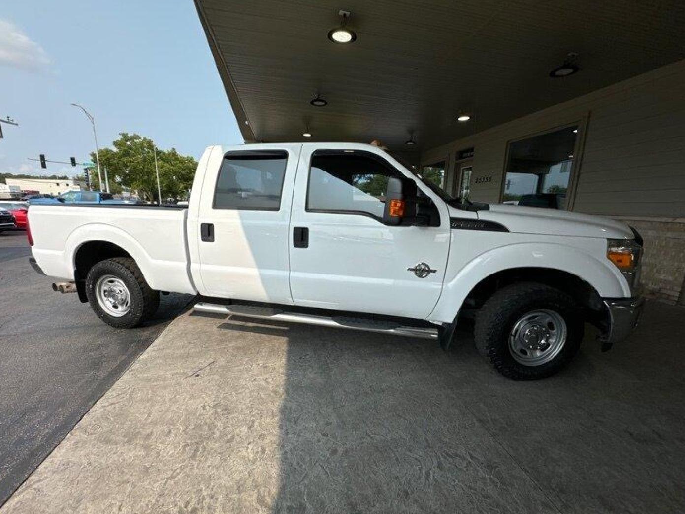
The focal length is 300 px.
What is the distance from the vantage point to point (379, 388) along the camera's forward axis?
102 inches

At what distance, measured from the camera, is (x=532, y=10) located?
12.3 feet

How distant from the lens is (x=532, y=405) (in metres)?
2.40

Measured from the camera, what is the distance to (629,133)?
17.8 feet

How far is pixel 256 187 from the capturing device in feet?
9.98

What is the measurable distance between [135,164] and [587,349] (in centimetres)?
4186

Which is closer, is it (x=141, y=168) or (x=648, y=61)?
(x=648, y=61)

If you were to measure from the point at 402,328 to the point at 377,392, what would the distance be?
58cm

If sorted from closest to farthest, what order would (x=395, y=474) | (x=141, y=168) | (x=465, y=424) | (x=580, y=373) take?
(x=395, y=474) → (x=465, y=424) → (x=580, y=373) → (x=141, y=168)

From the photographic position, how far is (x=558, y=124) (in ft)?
22.2

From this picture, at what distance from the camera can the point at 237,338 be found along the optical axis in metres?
3.41

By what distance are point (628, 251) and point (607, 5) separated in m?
3.26

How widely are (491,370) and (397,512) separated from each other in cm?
178

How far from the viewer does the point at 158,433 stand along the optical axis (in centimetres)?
206

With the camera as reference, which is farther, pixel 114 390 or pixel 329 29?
pixel 329 29

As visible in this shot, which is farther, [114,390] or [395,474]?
[114,390]

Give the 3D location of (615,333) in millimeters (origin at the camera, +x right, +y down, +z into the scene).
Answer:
(2233, 631, 2441)

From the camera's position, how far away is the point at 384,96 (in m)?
6.85

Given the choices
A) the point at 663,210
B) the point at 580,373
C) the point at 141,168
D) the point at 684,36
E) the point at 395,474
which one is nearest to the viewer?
the point at 395,474

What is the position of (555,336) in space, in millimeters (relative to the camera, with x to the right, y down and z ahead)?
(1917, 719, 2689)

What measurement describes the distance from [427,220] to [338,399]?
1.65m

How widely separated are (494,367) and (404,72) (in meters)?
5.28

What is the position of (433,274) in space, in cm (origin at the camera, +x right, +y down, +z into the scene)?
(80, 15, 267)
